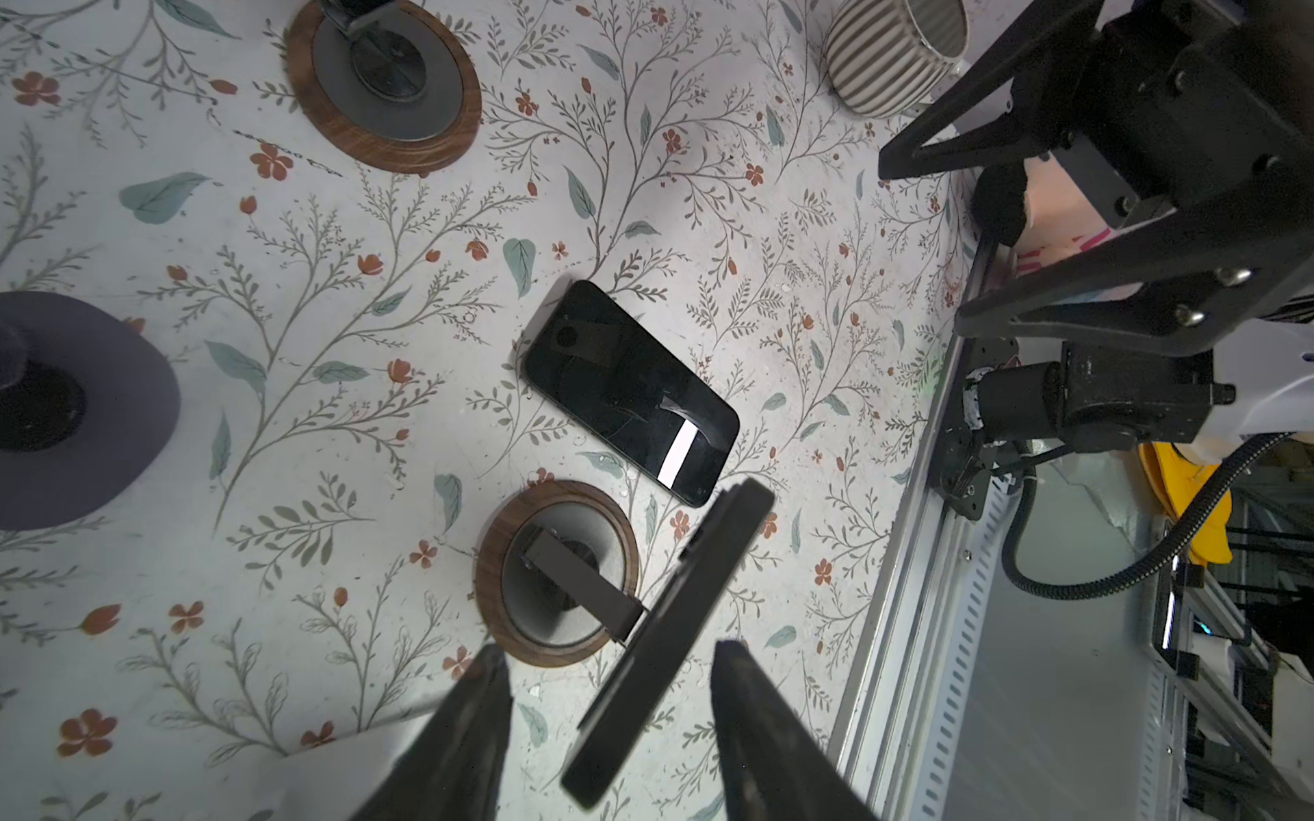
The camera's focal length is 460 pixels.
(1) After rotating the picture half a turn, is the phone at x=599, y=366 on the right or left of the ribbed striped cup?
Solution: right
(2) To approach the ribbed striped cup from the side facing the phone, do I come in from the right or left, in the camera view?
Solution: left
